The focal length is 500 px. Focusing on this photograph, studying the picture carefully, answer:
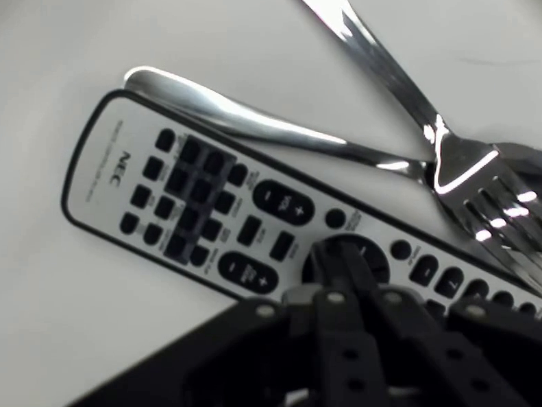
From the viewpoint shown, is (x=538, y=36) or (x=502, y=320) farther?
(x=538, y=36)

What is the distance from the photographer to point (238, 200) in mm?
183

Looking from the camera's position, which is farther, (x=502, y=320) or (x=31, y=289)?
(x=31, y=289)

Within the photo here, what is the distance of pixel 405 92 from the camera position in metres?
0.188

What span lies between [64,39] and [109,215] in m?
0.066

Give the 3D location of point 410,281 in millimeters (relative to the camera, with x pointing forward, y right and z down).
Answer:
(189, 52, 29)

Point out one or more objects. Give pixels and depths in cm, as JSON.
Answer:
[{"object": "fork", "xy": [382, 61], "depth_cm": 18.7}, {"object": "remote", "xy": [101, 170], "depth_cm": 18.6}, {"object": "spoon", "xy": [238, 119], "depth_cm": 18.6}]

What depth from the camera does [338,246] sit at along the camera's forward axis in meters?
0.164

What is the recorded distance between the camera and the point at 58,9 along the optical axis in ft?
0.589

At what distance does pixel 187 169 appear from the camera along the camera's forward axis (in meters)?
0.182

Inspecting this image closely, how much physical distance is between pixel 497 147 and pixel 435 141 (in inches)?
0.88

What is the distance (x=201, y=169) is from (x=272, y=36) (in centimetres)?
5.5

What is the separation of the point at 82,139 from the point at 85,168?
0.011 m

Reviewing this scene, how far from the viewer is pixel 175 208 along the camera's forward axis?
18.4 centimetres

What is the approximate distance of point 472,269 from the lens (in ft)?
0.615

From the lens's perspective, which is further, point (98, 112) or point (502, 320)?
point (98, 112)

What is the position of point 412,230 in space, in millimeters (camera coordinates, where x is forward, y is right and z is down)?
(186, 51, 10)

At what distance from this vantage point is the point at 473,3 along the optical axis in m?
0.187
